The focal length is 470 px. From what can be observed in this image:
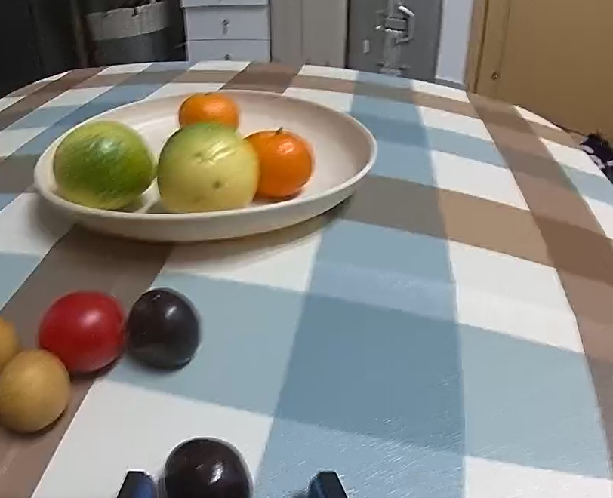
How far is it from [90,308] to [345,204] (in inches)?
6.16

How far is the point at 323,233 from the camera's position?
0.234m

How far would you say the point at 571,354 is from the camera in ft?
0.595

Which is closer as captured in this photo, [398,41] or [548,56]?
[398,41]

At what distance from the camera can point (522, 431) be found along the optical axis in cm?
14.6

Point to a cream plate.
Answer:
[348,171]

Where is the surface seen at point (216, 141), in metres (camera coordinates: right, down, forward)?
(-0.038, -0.049, 0.201)

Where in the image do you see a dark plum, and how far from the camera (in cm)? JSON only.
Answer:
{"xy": [208, 487], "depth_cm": 10.0}

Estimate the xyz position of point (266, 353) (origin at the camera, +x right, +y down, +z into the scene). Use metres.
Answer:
(-0.014, 0.038, 0.165)

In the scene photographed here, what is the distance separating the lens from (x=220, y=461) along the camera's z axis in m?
0.105

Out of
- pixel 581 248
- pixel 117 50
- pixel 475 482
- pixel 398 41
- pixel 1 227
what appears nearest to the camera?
pixel 475 482

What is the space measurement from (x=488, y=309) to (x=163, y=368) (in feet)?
0.465

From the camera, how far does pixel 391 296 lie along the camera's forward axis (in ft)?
0.648

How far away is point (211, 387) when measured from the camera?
150mm

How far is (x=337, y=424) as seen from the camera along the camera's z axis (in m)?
0.142

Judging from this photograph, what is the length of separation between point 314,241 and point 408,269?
47mm

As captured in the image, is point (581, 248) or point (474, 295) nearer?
point (474, 295)

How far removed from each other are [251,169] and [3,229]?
0.494 ft

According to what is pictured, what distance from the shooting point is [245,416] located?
5.58 inches
